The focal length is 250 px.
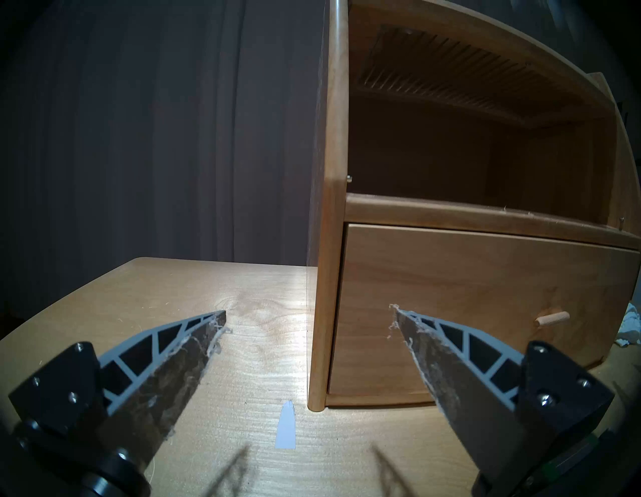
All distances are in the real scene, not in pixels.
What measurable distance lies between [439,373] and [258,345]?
22.8 cm

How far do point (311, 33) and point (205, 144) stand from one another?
0.590 metres

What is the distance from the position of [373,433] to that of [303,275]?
319 mm

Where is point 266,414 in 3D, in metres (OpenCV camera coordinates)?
(-0.041, 0.137, 0.185)

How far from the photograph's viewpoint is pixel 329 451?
6.22 inches

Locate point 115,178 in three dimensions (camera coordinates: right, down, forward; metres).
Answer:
(-0.786, -0.269, 0.839)

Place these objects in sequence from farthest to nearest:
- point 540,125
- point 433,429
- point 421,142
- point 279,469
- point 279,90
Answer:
point 279,90 → point 421,142 → point 540,125 → point 433,429 → point 279,469

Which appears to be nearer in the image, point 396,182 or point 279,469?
point 279,469

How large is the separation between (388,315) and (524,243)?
0.111 meters

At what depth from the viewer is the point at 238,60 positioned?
32.23 inches

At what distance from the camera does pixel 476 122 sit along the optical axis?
1.491 ft

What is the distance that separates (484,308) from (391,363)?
0.264ft

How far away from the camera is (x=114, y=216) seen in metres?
0.868

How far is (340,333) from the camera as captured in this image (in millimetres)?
166

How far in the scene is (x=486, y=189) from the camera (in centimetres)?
49.6

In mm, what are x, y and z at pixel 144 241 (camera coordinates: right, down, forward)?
(-689, -21, 908)

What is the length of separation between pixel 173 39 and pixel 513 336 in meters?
1.273

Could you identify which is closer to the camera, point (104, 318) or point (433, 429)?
point (433, 429)

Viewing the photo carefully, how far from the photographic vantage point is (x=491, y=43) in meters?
0.166

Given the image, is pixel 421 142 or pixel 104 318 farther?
pixel 421 142

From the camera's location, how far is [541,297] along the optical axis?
169 mm

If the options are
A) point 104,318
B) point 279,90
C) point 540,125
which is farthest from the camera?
point 279,90

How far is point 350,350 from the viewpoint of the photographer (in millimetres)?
170
